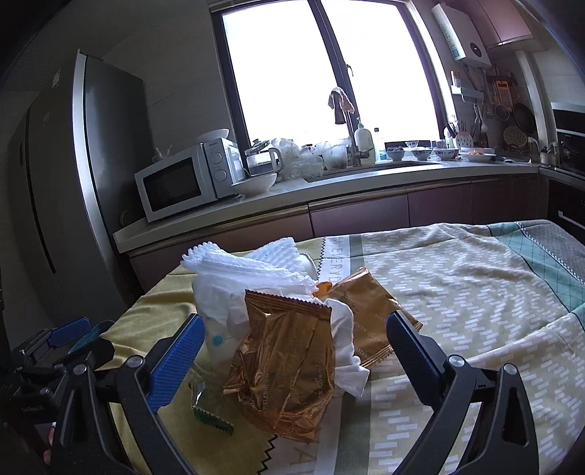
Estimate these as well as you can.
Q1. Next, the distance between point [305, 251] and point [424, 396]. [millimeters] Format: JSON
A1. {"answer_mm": 367}

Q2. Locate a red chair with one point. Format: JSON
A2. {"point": null}

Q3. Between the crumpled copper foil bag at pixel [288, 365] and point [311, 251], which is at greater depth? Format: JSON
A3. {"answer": "point [311, 251]"}

